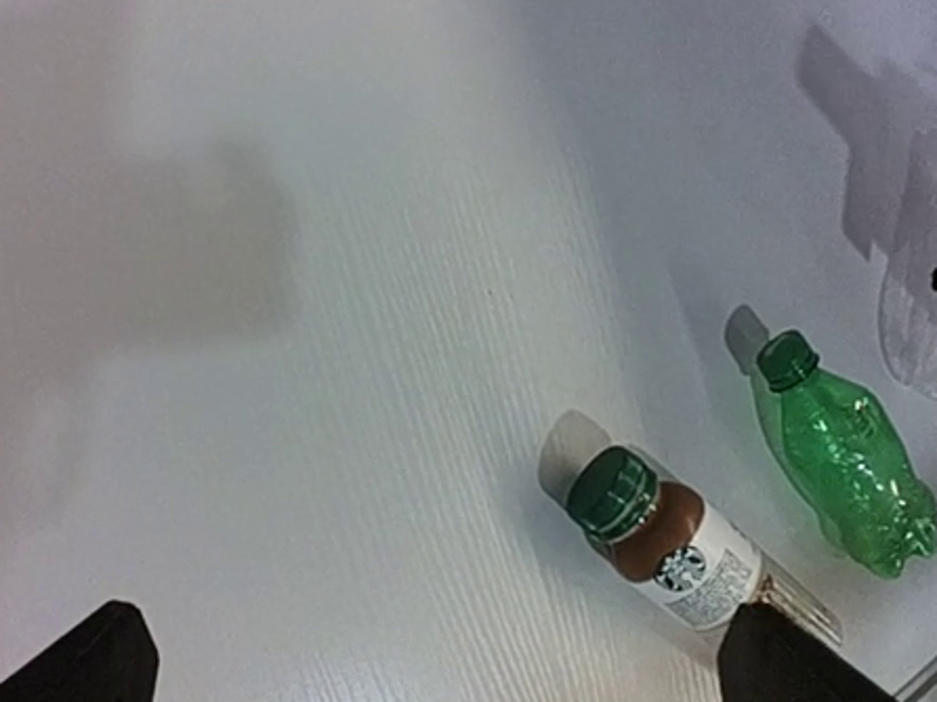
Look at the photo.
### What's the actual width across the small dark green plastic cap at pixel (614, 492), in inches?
1.6 inches

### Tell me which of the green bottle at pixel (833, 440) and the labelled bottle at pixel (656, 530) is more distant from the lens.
The green bottle

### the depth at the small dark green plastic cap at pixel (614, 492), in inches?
11.5 inches

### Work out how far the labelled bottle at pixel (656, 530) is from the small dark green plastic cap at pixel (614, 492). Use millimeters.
26 millimeters

